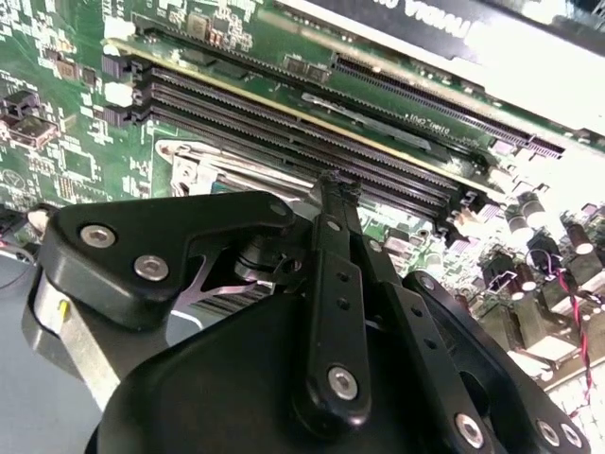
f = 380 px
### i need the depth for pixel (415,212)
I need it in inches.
It's 6.5 in away.

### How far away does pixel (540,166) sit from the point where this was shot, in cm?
About 14.6 cm.

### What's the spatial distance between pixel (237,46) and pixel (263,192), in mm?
The distance is about 60 mm.

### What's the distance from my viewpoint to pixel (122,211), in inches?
3.2 in or so.

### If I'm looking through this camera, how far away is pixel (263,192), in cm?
11.6 cm, roughly.

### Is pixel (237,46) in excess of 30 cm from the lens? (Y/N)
N

